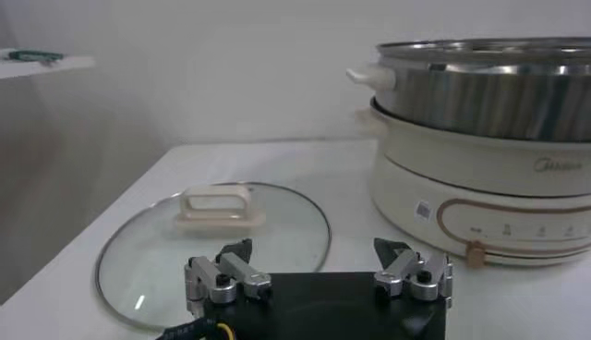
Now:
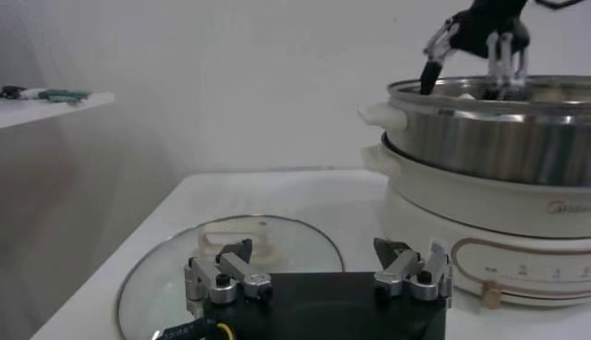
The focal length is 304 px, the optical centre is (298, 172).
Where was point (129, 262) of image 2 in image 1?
[111, 228]
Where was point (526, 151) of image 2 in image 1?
[517, 106]
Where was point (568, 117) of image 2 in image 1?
[562, 68]
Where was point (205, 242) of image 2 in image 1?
[188, 206]
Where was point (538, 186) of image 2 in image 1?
[528, 142]
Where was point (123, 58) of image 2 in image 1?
[101, 19]
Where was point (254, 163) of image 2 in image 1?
[242, 133]
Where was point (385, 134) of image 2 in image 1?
[374, 98]
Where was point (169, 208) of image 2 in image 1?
[153, 176]
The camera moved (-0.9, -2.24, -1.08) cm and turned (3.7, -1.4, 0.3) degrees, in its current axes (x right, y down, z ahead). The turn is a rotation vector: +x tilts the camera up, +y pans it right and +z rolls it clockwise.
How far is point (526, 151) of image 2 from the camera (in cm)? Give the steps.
In image 1: (517, 106)
Lens distortion: small
Corrected for the turn = (517, 106) rotated by (-3.7, 1.4, -0.3) degrees = (525, 124)
Shift in y = 124 - 151 = -27 px
Pixels from centre = 124 - 172 = -48 px
Depth = (focal length * move down - pixels from centre * move ahead) / shift = (304 * (-2.24) - (-48) * (-1.08)) / (-27) = (-680.96 - 51.84) / (-27) = -732.8 / (-27) = 27.1 cm
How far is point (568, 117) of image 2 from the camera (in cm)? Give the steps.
In image 1: (562, 68)
Lens distortion: small
Corrected for the turn = (562, 68) rotated by (-3.7, 1.4, -0.3) degrees = (569, 86)
Shift in y = 86 - 117 = -31 px
Pixels from centre = 86 - 172 = -86 px
Depth = (focal length * move down - pixels from centre * move ahead) / shift = (304 * (-2.24) - (-86) * (-1.08)) / (-31) = (-680.96 - 92.88) / (-31) = -773.84 / (-31) = 25.0 cm
